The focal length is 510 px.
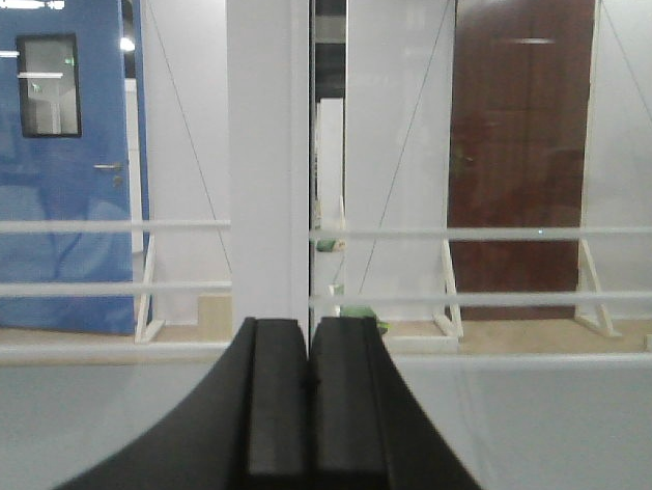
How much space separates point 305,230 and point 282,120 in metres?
0.11

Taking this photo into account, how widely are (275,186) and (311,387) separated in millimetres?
433

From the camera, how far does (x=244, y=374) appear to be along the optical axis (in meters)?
0.10

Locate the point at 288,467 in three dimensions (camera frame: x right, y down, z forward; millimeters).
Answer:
(-5, 32, 76)

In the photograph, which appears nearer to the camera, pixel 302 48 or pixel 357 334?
pixel 357 334

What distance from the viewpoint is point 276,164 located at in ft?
1.67

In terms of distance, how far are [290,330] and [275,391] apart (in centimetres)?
1.9

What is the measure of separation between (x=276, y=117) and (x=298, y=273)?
16.0 cm

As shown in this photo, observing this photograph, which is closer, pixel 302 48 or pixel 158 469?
pixel 158 469

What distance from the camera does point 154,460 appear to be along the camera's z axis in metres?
0.07

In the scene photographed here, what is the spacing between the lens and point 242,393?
90 mm

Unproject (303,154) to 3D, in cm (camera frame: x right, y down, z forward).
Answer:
(-2.2, -9.1, 51.0)

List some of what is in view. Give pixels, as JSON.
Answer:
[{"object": "blue door", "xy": [59, 172]}, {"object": "brown door", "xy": [521, 153]}]

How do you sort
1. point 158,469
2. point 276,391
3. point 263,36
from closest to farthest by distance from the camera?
point 158,469 < point 276,391 < point 263,36

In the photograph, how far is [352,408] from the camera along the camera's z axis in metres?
0.09

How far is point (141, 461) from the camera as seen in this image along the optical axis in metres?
0.07

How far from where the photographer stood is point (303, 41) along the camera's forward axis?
0.50m

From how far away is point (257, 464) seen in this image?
3.04 inches
